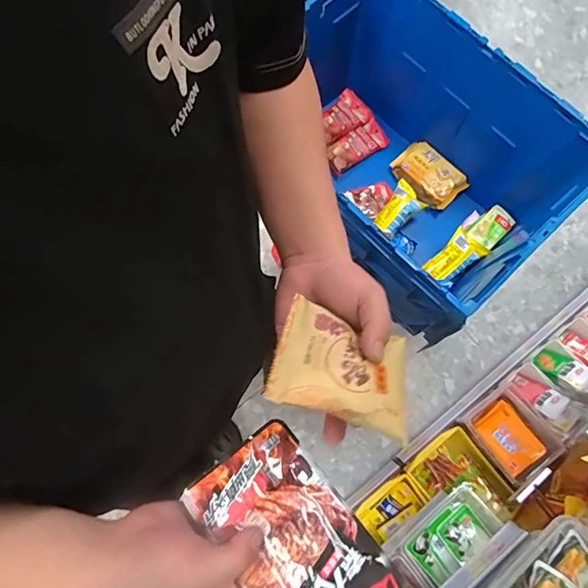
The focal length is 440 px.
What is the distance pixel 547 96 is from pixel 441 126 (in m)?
0.23

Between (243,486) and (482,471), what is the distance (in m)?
0.97

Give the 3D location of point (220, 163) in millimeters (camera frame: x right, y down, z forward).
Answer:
(-48, -85, 290)

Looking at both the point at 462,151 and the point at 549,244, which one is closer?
the point at 462,151

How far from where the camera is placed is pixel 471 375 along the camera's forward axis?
136.7cm

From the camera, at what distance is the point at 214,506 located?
34.3 cm

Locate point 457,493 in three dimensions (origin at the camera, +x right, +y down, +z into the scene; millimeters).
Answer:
(297, 362, 805)

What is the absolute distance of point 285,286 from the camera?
1.250 ft

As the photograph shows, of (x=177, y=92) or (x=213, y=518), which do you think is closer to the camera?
(x=177, y=92)

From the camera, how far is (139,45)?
7.68 inches

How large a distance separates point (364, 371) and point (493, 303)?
128.3 centimetres

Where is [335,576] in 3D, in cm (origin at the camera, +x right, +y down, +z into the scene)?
(3.0, 20.3, 31.9)

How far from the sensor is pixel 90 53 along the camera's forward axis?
187 millimetres

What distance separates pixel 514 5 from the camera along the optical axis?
5.835 feet

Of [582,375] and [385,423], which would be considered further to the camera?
[582,375]

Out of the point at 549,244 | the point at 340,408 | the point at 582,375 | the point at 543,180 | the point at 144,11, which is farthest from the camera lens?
the point at 549,244

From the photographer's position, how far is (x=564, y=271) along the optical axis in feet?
4.89

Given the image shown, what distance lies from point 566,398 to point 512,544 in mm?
614

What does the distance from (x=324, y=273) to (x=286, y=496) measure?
0.583ft

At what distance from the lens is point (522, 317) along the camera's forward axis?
1.44m

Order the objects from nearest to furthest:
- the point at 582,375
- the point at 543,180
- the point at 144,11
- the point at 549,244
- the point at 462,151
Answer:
the point at 144,11 < the point at 543,180 < the point at 462,151 < the point at 582,375 < the point at 549,244

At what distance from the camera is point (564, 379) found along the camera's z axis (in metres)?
1.14

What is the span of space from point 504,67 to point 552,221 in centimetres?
29.4
